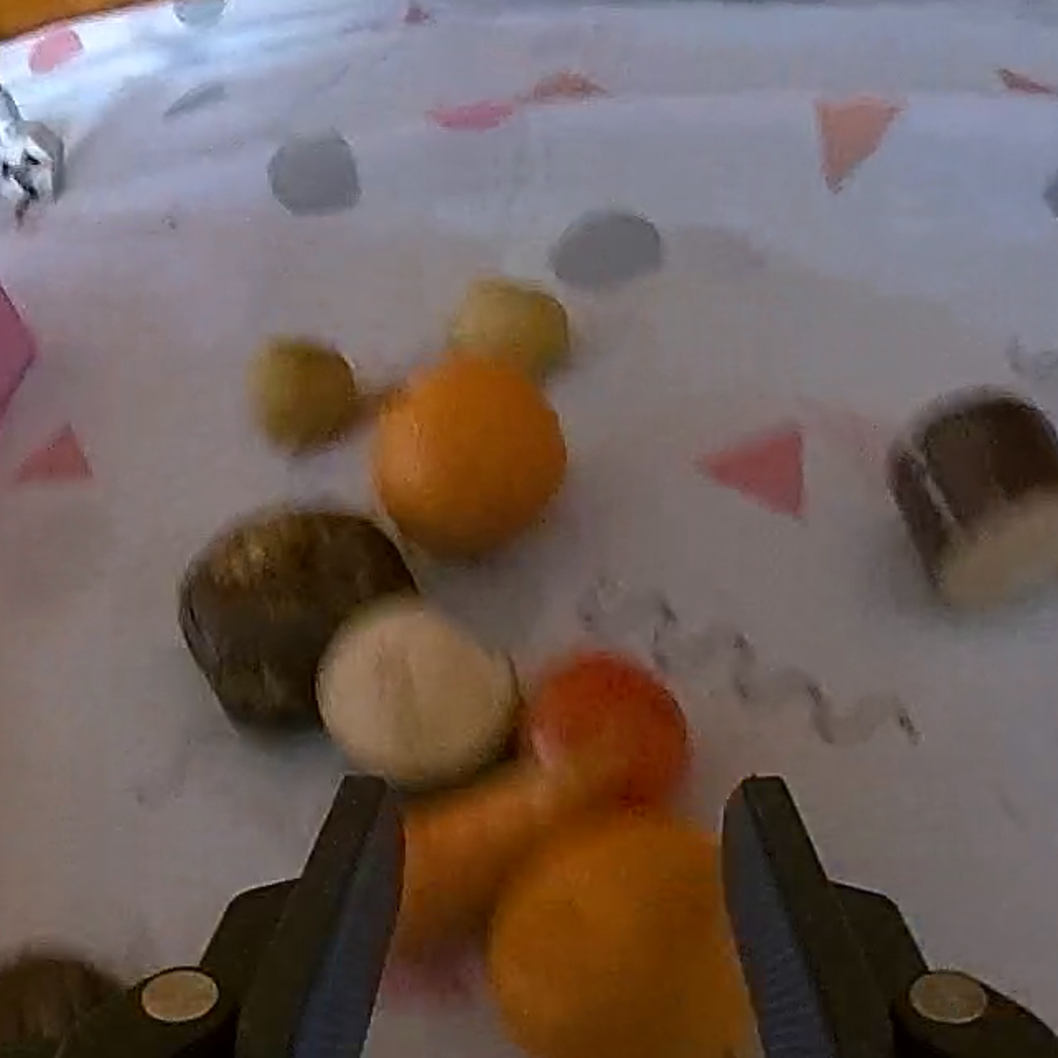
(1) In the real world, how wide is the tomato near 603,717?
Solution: 28 mm
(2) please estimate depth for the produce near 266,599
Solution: 180 mm
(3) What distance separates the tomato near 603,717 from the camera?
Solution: 157 mm
